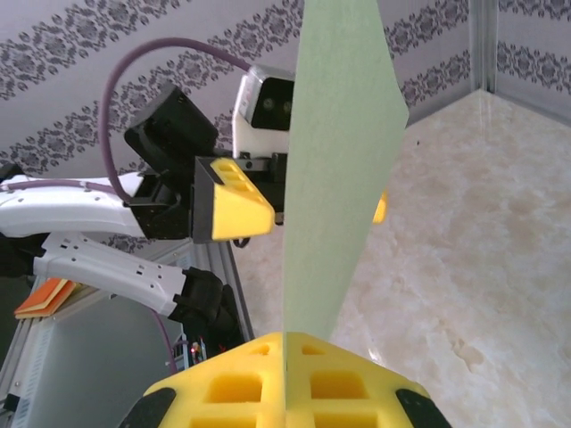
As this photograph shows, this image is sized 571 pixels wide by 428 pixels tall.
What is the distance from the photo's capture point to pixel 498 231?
57.2cm

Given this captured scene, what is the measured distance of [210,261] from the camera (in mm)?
775

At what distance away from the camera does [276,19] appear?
0.65 meters

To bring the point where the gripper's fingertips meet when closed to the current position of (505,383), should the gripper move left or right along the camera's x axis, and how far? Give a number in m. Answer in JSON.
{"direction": "right", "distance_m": 0.270}

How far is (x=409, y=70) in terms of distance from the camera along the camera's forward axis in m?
0.80

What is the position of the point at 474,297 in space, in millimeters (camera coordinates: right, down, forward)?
(278, 118, 514)

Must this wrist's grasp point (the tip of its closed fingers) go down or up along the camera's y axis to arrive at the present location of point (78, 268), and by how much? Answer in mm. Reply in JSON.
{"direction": "down", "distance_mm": 34}

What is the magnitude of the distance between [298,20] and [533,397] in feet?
2.28

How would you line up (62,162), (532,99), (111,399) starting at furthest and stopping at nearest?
(532,99) > (62,162) > (111,399)

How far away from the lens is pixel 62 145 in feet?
2.19

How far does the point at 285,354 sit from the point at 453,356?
0.48 meters

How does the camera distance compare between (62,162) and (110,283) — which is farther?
(62,162)

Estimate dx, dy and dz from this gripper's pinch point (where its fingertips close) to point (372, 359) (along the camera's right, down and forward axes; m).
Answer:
(0.125, 0.170, 0.412)

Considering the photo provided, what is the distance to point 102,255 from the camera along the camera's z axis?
1.626 feet

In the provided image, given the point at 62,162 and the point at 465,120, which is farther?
the point at 465,120

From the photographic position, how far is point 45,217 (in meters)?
0.40

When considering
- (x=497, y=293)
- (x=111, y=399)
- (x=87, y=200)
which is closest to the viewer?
(x=87, y=200)

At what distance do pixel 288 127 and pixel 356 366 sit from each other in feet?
0.72

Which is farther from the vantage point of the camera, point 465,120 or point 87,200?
point 465,120

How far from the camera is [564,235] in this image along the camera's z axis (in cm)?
52.8

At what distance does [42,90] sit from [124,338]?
48.6 centimetres

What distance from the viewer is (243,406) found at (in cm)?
5.8

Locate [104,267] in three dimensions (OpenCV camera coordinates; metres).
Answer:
(-0.254, 0.070, 0.490)

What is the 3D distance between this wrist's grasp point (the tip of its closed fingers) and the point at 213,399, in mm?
30

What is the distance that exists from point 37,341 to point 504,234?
3.224 feet

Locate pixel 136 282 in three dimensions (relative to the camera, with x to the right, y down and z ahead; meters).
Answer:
(-0.214, 0.093, 0.503)

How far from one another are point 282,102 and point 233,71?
488 millimetres
